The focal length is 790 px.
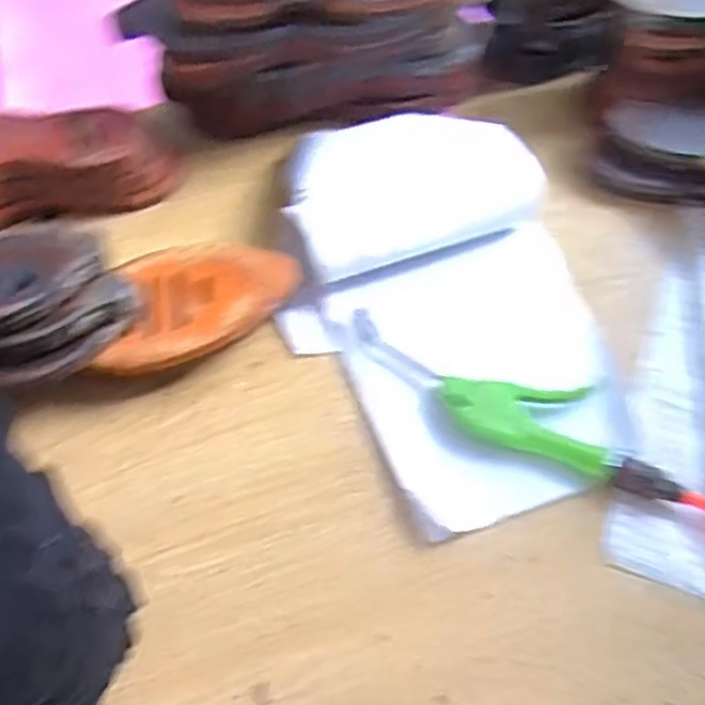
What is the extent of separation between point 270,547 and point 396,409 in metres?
0.14

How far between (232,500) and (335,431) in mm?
92

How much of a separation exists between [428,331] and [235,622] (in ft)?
0.85

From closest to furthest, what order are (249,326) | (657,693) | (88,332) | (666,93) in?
(657,693), (88,332), (249,326), (666,93)

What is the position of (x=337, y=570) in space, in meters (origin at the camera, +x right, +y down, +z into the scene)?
(-0.011, 0.150, 0.548)

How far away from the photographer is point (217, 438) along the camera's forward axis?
23.78 inches

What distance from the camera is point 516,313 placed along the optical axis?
633 mm

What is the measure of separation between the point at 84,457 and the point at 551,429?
1.128 feet

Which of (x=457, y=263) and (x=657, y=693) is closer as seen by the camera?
(x=657, y=693)

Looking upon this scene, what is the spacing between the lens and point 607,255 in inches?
26.17

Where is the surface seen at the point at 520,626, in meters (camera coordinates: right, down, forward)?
(0.109, 0.178, 0.522)

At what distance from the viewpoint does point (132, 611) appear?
1.711 feet

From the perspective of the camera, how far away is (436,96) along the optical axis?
765mm

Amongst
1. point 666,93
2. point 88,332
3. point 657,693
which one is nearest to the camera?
point 657,693

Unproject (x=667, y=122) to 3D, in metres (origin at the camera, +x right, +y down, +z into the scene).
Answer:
(0.287, -0.210, 0.712)

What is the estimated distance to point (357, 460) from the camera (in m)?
0.58

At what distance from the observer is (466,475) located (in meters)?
0.56

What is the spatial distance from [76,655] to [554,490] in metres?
0.32

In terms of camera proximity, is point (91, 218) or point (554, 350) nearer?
point (554, 350)

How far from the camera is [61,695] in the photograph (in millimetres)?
444

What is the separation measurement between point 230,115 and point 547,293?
339 millimetres

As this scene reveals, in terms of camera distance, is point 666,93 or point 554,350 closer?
point 554,350

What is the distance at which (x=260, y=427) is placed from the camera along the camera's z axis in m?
0.61
